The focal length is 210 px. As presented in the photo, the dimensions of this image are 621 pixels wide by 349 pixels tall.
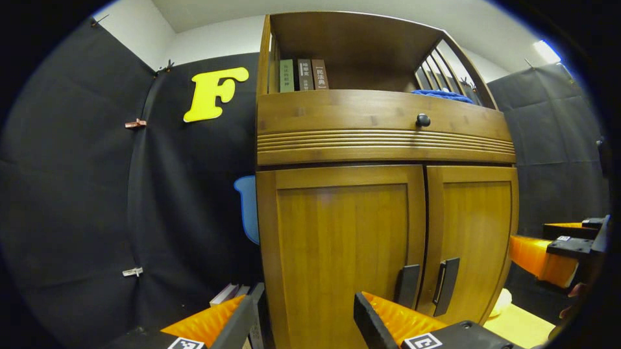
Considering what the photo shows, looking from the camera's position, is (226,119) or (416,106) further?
(226,119)

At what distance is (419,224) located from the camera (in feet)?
1.05

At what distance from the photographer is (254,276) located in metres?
0.73

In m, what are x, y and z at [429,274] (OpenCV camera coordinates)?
(0.228, 0.203, 0.300)

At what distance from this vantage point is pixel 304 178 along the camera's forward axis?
0.33 m

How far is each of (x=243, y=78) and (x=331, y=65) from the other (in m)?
0.42

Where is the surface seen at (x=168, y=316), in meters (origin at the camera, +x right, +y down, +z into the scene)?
(-0.684, 0.747, 0.588)

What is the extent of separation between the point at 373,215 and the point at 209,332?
0.30 metres

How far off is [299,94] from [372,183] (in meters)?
0.23

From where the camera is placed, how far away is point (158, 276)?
2.077 feet

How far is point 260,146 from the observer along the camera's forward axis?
1.111 ft

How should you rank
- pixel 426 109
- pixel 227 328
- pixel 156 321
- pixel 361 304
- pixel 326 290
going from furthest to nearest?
pixel 156 321 > pixel 426 109 > pixel 326 290 > pixel 361 304 > pixel 227 328

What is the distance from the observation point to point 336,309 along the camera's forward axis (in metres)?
0.31

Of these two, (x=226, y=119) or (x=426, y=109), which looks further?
(x=226, y=119)

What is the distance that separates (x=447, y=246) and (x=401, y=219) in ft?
0.39

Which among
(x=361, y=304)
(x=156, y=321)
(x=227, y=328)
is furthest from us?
(x=156, y=321)

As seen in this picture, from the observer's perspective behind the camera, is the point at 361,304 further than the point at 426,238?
No

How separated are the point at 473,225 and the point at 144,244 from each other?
1.12m

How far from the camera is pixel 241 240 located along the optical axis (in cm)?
74.5

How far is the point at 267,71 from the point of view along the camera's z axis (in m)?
0.44

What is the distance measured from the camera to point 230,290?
0.51 meters

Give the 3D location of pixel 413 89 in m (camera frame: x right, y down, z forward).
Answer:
(0.468, -0.458, 0.799)

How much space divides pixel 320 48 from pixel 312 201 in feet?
2.34
